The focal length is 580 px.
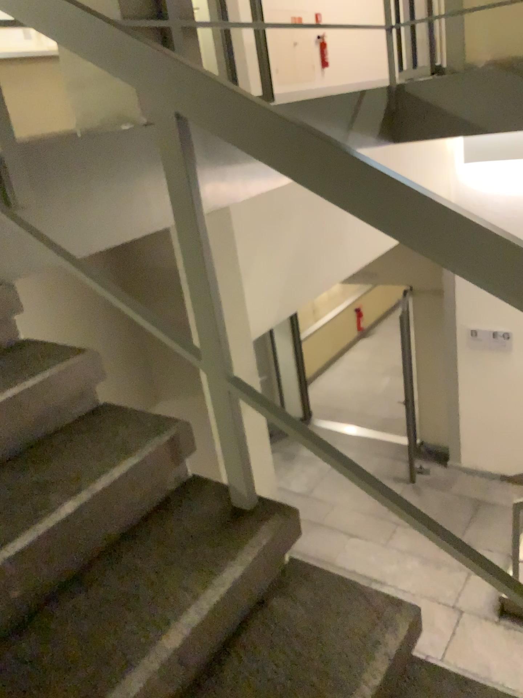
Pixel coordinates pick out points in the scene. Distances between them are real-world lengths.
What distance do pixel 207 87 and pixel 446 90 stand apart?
320 centimetres

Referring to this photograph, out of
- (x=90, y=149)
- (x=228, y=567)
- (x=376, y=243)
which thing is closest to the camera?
(x=228, y=567)

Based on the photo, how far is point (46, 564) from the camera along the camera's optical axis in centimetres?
115

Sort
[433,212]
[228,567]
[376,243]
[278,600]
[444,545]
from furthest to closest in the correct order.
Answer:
[376,243], [278,600], [228,567], [444,545], [433,212]

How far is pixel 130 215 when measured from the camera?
79.4 inches

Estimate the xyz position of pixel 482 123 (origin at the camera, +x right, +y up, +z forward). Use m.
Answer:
(1.29, 1.27, 3.41)

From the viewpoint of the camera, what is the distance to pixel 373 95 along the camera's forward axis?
136 inches

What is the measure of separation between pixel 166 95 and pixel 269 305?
225 cm

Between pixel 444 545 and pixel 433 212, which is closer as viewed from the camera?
pixel 433 212

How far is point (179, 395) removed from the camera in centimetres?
258

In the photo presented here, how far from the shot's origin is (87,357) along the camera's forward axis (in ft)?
5.16

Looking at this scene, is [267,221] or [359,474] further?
[267,221]

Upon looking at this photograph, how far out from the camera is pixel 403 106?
12.1ft

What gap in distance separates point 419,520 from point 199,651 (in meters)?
0.49

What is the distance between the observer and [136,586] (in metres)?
1.16

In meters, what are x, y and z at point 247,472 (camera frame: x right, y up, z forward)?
(-0.03, -0.30, 1.33)

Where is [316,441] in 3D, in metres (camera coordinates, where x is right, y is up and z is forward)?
(0.11, -0.20, 1.17)

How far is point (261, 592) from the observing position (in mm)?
1260

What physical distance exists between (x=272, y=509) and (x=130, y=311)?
574 mm

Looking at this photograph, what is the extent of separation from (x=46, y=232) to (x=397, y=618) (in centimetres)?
143

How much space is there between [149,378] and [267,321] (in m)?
0.88

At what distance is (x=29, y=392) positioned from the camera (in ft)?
4.57
